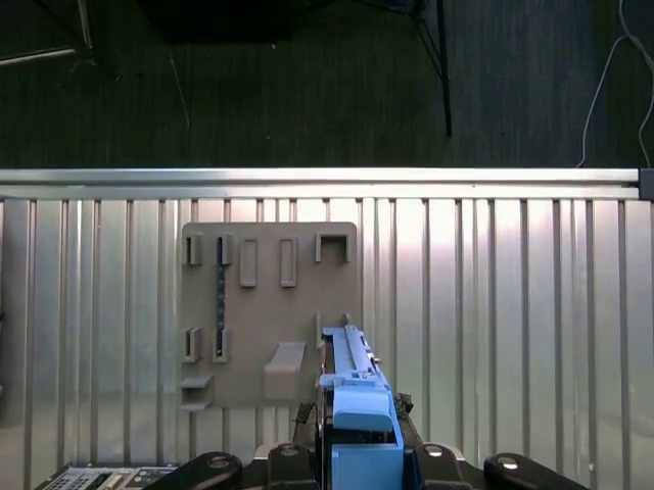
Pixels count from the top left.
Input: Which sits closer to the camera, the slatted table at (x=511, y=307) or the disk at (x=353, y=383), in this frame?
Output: the disk
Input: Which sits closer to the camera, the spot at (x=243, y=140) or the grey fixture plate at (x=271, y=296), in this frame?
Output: the grey fixture plate at (x=271, y=296)
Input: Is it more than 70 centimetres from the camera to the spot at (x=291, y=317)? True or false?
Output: false
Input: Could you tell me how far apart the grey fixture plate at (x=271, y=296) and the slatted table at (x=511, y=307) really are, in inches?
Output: 11.2 inches
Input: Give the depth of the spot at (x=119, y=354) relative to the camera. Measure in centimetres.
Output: 47.8 centimetres
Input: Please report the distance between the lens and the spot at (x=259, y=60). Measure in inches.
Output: 50.8 inches
